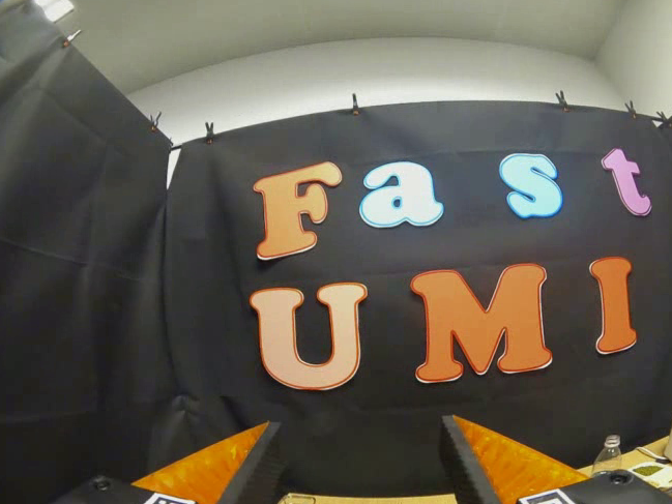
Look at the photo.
Question: how far apart the surface at (x=468, y=362) and the surface at (x=304, y=156)
In meters, please. Tell me briefly.
Answer: Close to 0.775 m.

Question: Tell me the distance from the camera to the surface at (x=442, y=339). In meters, please. Tell me briefly.
Answer: 0.679 m.

Question: Depth-wise, how much farther is the surface at (x=341, y=153) than the surface at (x=468, y=362) (meters)? Tell me briefly.
Answer: Roughly 0.272 m.

Question: Compare the surface at (x=304, y=156) with the surface at (x=525, y=47): which one is closer to the camera? Answer in a sentence.
Answer: The surface at (x=304, y=156) is closer.

